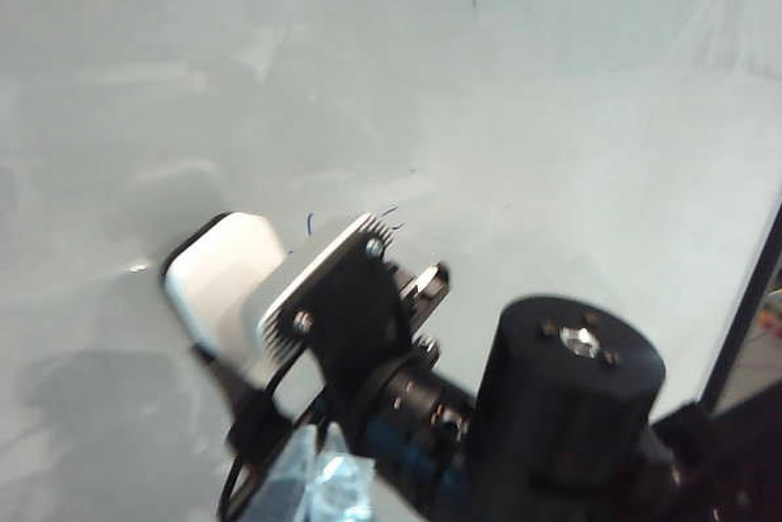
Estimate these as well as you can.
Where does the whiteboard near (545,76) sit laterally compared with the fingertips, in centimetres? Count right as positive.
13.0
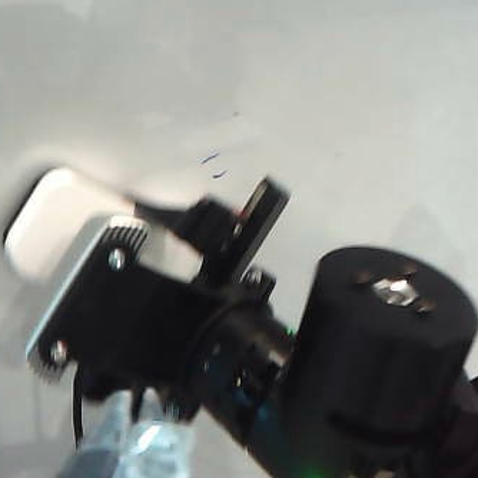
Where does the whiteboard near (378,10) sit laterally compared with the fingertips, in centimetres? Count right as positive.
12.8
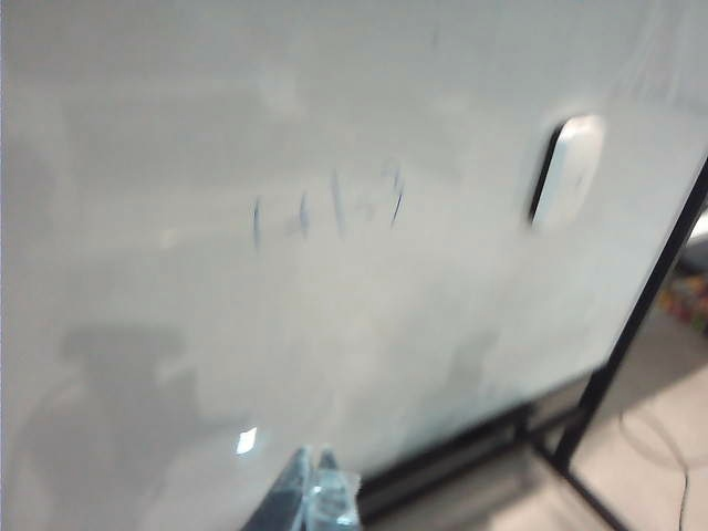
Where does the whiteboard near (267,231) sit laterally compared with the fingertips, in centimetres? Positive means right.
-7.3
